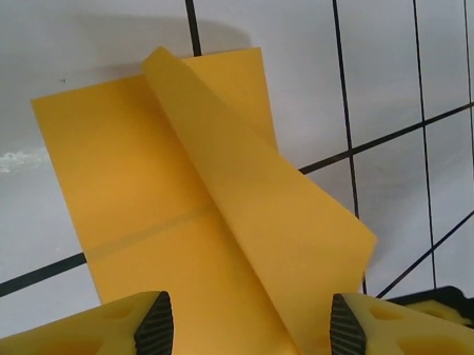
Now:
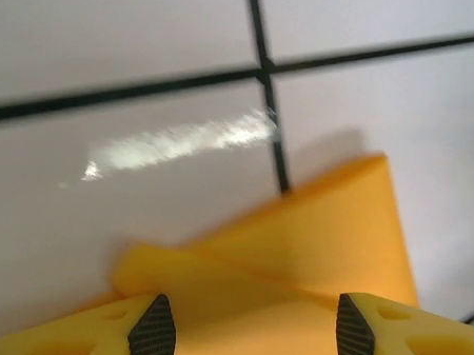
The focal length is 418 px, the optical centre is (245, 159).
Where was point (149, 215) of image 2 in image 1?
[108, 28]
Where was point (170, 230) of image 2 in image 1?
[122, 42]
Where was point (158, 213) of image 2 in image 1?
[114, 28]
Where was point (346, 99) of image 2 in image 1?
out of view
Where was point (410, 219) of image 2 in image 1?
[277, 81]
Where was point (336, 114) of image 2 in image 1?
out of view
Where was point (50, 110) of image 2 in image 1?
out of view
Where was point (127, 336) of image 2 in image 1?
on the gripper
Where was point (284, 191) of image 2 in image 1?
[194, 37]
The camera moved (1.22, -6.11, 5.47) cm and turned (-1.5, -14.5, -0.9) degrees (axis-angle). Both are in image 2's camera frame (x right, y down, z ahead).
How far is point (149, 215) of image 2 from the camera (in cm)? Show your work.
Match in image 1: (108, 28)
Lens distortion: small
With the camera's turn undone = (108, 28) rotated by (1.5, 14.5, 0.9) degrees = (220, 21)
Parallax in y = 21 - 215 = -194 px
Pixels from centre = 21 - 159 = -138 px
Depth = (focal length * move down - pixels from centre * move ahead) / parallax = (418 * (-6.11) - (-138) * 5.47) / (-194) = (-2553.98 - (-754.86)) / (-194) = -1799.12 / (-194) = 9.3 cm
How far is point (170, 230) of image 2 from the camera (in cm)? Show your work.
Match in image 1: (122, 42)
Lens distortion: small
With the camera's turn undone = (122, 42) rotated by (1.5, 14.5, 0.9) degrees = (233, 34)
Parallax in y = 34 - 230 = -196 px
Pixels from centre = 34 - 159 = -125 px
Depth = (focal length * move down - pixels from centre * move ahead) / parallax = (418 * (-6.11) - (-125) * 5.47) / (-196) = (-2553.98 - (-683.75)) / (-196) = -1870.23 / (-196) = 9.5 cm
